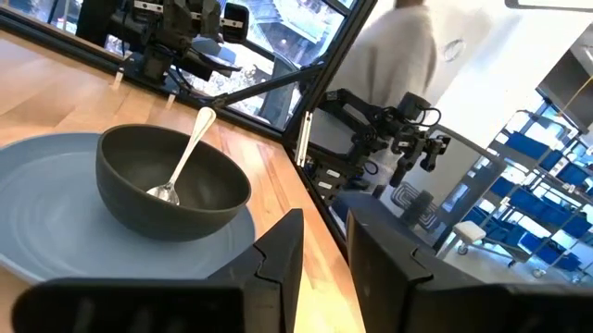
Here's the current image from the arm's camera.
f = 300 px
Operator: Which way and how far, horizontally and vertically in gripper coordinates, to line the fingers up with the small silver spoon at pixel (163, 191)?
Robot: 0.152 m left, 0.072 m down
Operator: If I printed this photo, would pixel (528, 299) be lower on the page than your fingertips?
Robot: yep
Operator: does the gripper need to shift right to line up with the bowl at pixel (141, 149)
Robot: nope
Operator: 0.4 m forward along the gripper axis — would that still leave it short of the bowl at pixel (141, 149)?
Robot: nope
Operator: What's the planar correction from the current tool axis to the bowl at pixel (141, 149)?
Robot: 0.180 m left, 0.033 m down
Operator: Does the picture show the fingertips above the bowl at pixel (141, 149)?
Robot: nope
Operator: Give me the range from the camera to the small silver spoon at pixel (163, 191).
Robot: approximately 0.311 m
